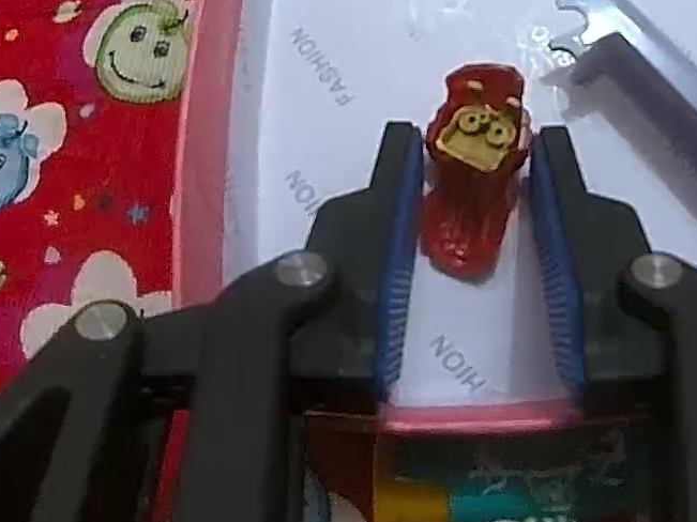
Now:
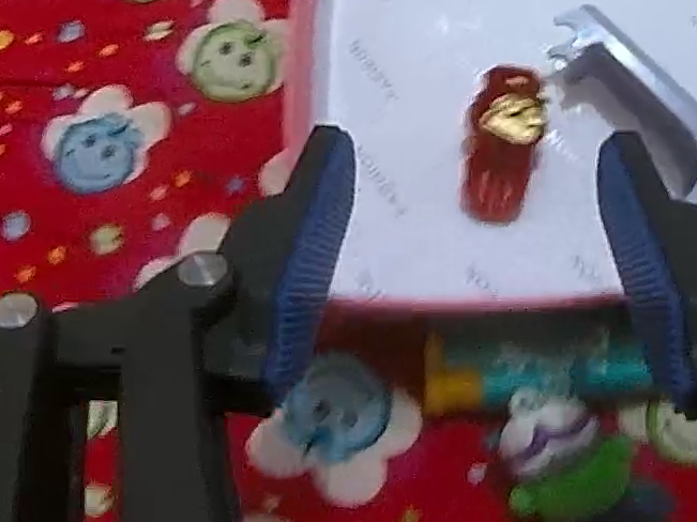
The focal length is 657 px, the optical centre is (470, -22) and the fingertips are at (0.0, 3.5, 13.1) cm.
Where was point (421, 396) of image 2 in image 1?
[367, 510]
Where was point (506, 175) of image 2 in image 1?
[481, 213]
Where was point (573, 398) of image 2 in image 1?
out of view
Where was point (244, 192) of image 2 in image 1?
[149, 222]
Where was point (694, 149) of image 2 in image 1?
out of view
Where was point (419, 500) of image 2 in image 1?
out of view
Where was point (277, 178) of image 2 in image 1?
[190, 208]
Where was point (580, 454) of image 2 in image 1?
out of view
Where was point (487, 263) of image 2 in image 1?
[457, 335]
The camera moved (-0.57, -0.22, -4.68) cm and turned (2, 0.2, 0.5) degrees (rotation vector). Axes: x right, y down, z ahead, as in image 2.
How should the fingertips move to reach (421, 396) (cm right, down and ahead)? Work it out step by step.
In image 1: (367, 510)
Lens distortion: too large to triangulate
Estimated depth: about 13.0 cm
Right of the camera: about -1.1 cm
Down from the camera: about 9.7 cm
Offset = (right, down, depth) - fingertips = (-1.1, 9.7, 13.0) - (0.0, 3.5, 13.1) = (-1.1, 6.2, -0.1) cm
Between the fingers? no
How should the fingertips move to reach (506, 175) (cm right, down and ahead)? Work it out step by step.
In image 1: (481, 213)
Lens distortion: small
Without the rotation = (481, 213) rotated by (-2, -0.2, -0.5) degrees = (481, 239)
Disparity in y = 239 - 175 = 64 px
Pixels from centre = 239 - (-22) = 261 px
Depth = (focal length * move down - pixels from centre * move ahead) / disparity = (657 * (-0.22) - 261 * (-4.68)) / 64 = (-144.54 - (-1221.48)) / 64 = 1076.94 / 64 = 16.8 cm
Right of the camera: about 1.0 cm
Down from the camera: about 5.3 cm
Offset = (right, down, depth) - fingertips = (1.0, 5.3, 16.8) - (0.0, 3.5, 13.1) = (1.0, 1.8, 3.7) cm
Between the fingers? no
